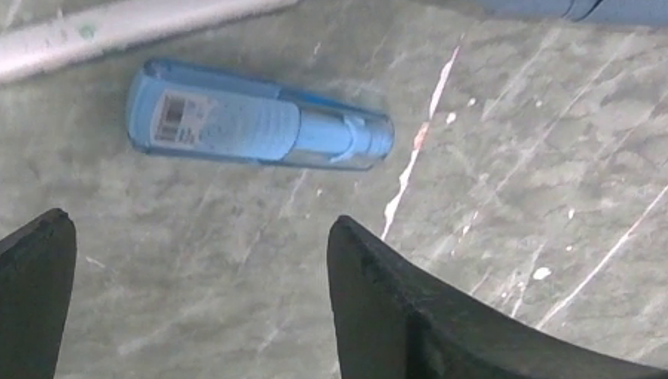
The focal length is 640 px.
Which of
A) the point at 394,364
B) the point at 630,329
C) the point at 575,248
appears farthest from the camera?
the point at 630,329

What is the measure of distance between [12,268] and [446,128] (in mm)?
163

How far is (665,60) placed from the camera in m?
0.257

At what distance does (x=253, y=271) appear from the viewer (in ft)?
0.738

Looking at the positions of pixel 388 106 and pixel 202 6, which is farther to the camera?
pixel 388 106

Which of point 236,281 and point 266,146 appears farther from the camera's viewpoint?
point 236,281

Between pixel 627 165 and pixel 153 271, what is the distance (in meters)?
0.192

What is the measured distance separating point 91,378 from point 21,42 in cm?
12.5

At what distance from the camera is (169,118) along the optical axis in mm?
169

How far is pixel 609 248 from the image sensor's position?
0.980 ft

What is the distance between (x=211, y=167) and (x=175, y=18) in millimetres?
52

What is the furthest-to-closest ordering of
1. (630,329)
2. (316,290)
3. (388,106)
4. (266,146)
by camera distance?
(630,329) → (316,290) → (388,106) → (266,146)

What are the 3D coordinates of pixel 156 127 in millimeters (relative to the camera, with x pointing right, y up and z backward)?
(-48, 17, -169)

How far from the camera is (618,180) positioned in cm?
28.0

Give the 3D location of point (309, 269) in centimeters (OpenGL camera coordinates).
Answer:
(-1.0, -2.9, -23.5)

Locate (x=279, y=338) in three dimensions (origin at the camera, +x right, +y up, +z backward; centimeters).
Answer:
(-2.1, -5.6, -24.5)

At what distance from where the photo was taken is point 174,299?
0.217 m

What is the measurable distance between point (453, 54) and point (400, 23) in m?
0.024

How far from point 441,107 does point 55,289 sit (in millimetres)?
144

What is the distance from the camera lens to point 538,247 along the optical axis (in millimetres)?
280

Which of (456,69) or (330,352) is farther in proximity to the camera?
(330,352)

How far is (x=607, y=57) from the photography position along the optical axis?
0.245 m

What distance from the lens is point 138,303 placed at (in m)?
0.211
